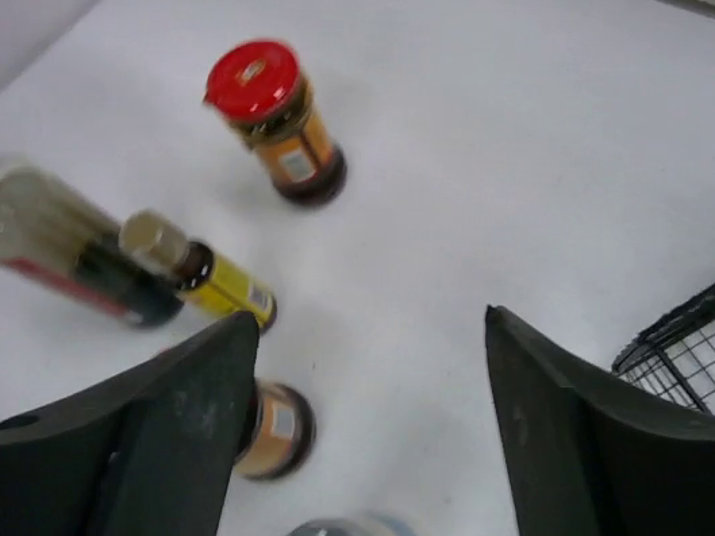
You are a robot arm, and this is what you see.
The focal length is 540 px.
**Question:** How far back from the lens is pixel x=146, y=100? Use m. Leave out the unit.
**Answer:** 0.565

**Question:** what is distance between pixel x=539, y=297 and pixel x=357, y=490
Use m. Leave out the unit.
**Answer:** 0.186

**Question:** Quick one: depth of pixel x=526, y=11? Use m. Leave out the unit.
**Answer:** 0.493

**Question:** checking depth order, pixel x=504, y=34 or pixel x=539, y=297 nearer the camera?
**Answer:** pixel x=539, y=297

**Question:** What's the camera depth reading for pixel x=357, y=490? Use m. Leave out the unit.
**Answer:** 0.363

